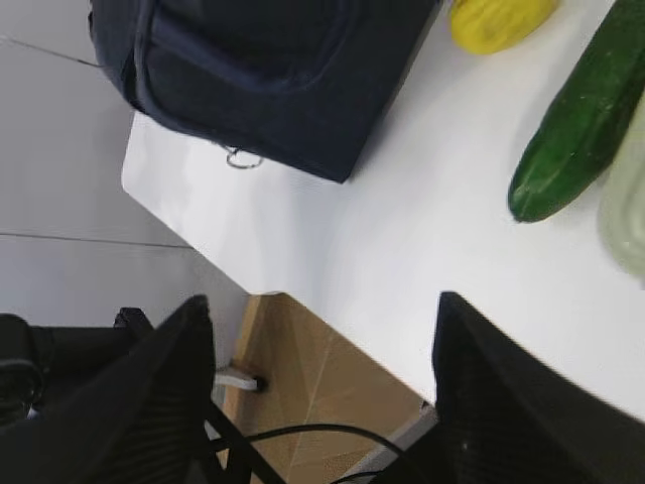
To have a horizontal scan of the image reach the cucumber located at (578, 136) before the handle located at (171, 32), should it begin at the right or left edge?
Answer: right
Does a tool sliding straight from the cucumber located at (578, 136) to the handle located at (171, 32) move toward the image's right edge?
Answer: no
